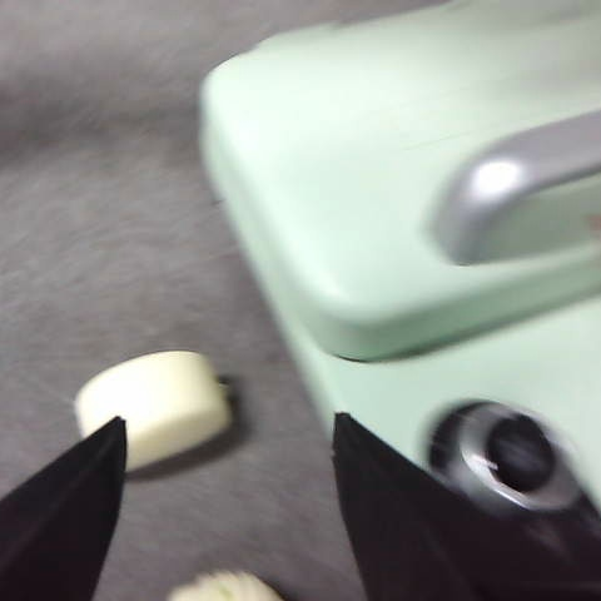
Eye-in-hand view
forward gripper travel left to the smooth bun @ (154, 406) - 9.5 cm
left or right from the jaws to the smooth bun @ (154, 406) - left
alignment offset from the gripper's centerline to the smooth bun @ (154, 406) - left: 3.1 cm; down: 5.2 cm
